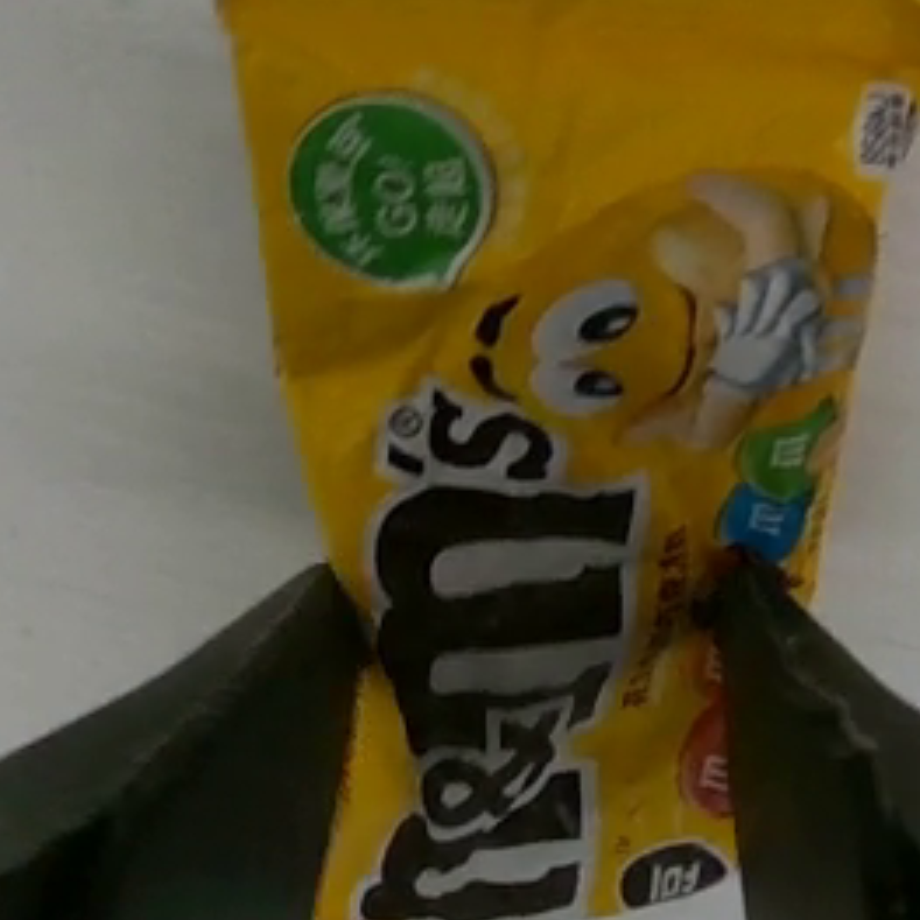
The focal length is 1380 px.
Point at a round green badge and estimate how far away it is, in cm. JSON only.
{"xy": [390, 173], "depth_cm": 10.8}
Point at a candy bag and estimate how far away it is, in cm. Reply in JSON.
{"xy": [582, 113], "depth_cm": 10.7}
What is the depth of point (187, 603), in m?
0.164
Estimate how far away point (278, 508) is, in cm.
15.5
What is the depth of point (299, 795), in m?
0.120
